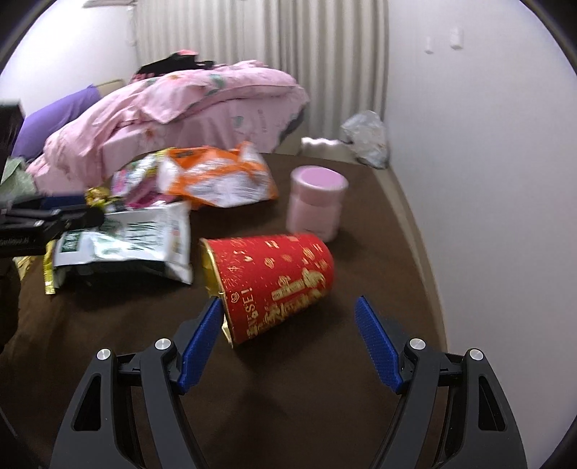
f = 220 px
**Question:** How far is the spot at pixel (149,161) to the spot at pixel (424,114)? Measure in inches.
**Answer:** Approx. 46.1 inches.

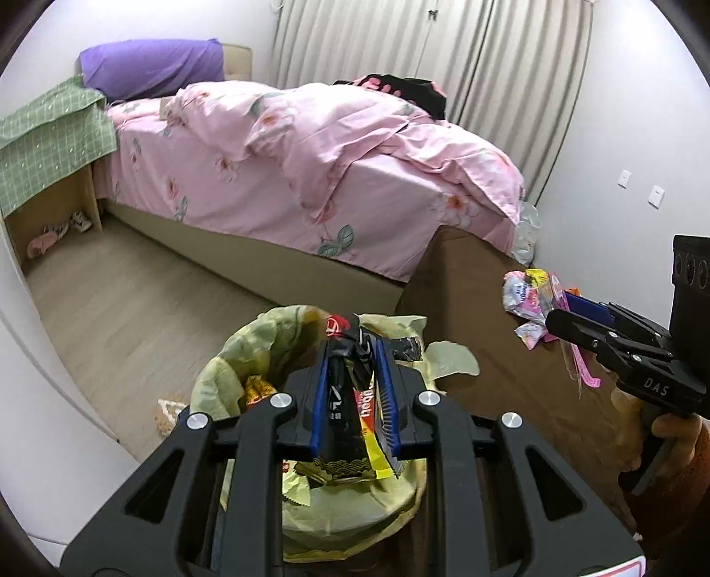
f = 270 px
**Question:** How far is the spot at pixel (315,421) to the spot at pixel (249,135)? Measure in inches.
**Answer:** Approx. 23.8 inches.

